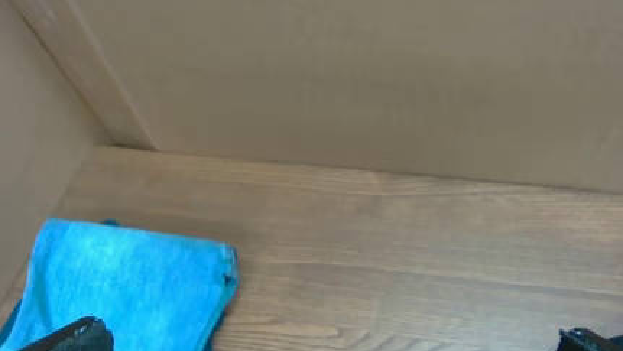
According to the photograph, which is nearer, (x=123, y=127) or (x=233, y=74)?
(x=233, y=74)

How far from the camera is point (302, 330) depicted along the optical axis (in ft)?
1.994

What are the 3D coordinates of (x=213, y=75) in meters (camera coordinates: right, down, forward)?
(-0.130, -0.133, 0.637)

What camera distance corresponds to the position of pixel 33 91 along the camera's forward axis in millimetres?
693

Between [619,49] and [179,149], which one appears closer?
[619,49]

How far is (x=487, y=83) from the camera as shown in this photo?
0.558 m

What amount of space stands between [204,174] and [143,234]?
19.3 centimetres

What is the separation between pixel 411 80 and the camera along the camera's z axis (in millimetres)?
577

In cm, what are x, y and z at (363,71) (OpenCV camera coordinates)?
(6.5, -12.9, 58.0)

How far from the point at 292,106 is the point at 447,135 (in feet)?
0.718

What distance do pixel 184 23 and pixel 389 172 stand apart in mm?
368

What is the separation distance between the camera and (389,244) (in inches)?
26.23

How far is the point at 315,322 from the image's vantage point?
611 mm

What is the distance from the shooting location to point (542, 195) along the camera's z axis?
68.5cm

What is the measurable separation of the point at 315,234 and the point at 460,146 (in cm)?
24.4

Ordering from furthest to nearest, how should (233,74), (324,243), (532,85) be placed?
(324,243) → (233,74) → (532,85)

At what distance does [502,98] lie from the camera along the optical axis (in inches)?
22.56
